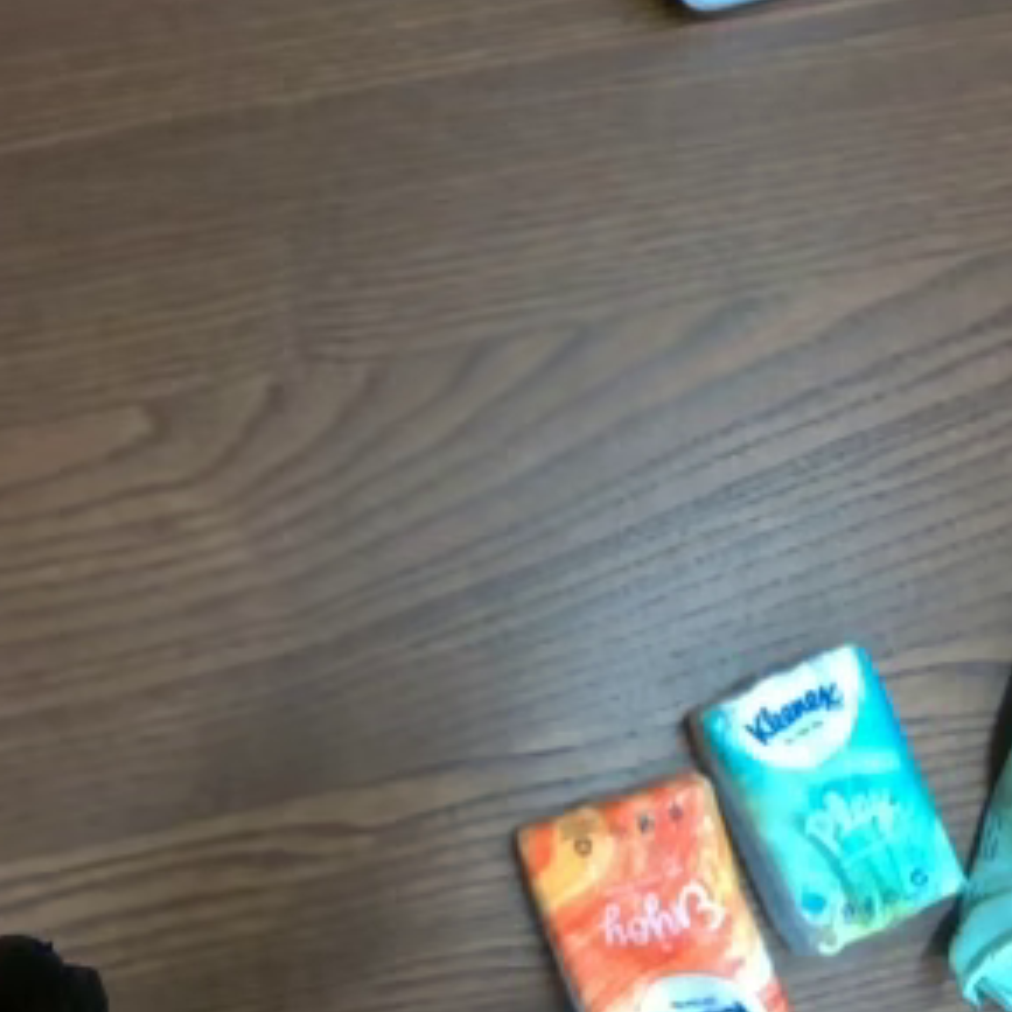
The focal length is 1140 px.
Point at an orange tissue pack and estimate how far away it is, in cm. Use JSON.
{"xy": [632, 866], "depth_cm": 29.3}
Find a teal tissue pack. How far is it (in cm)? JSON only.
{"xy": [803, 744], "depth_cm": 30.3}
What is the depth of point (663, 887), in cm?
29.2
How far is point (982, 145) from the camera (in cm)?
36.9
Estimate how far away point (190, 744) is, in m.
0.317
